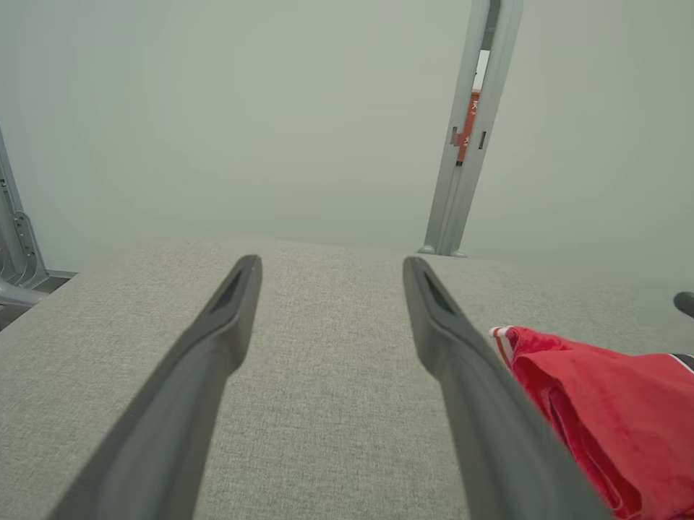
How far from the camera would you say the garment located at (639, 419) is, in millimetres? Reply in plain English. The depth is 229mm.
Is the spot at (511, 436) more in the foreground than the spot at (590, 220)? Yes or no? Yes
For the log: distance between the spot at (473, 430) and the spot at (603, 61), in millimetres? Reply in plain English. Estimated: 822mm.
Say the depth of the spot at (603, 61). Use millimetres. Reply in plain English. About 640mm from the camera.
